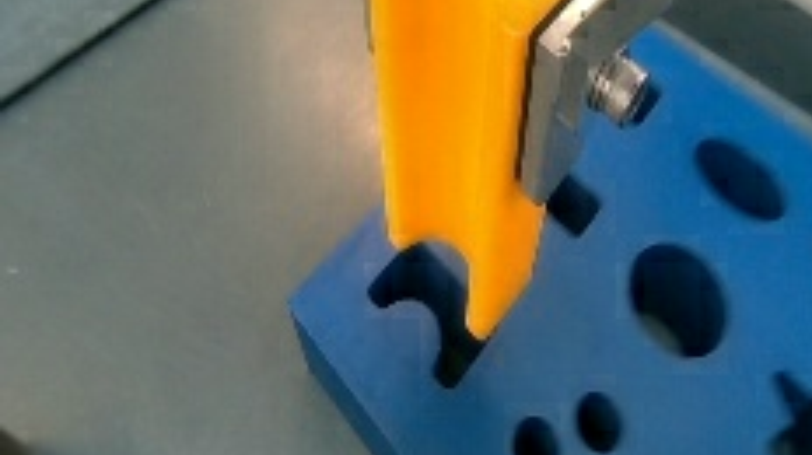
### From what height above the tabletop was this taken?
Approximately 0.257 meters

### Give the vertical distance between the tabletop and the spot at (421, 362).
Approximately 0.048 meters

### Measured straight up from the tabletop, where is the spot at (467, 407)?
Approximately 0.048 meters

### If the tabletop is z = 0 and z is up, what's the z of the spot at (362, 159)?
Approximately 0.000 meters

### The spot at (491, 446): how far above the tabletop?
Approximately 0.048 meters

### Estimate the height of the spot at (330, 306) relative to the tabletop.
Approximately 0.048 meters

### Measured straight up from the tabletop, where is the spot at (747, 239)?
Approximately 0.047 meters

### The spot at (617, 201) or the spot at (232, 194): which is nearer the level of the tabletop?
The spot at (232, 194)

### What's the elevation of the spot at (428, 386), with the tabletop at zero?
Approximately 0.048 meters

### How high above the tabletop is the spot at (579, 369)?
Approximately 0.047 meters

